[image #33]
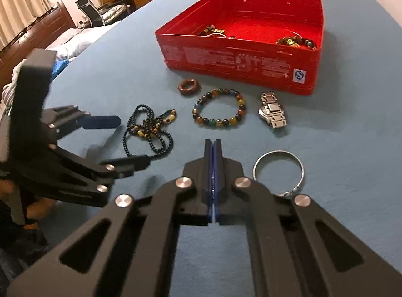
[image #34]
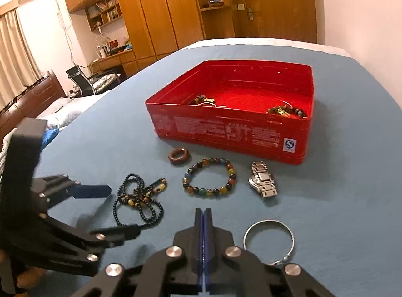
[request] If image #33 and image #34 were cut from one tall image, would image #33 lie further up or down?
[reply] Down
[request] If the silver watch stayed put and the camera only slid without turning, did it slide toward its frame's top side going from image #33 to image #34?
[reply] Yes
